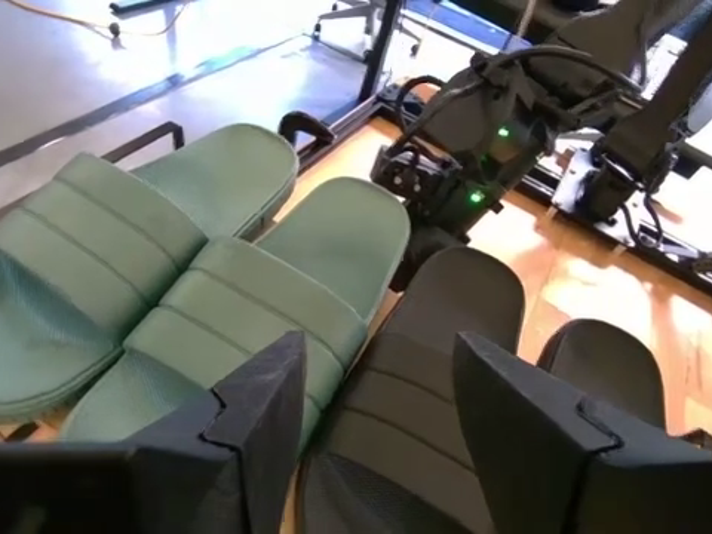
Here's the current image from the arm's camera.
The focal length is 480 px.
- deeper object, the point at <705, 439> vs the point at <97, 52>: The point at <97, 52>
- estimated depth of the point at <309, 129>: 0.64m
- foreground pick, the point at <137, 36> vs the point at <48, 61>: The point at <48, 61>
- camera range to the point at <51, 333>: 0.20m
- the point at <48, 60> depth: 2.02m
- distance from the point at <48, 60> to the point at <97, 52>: 0.21m
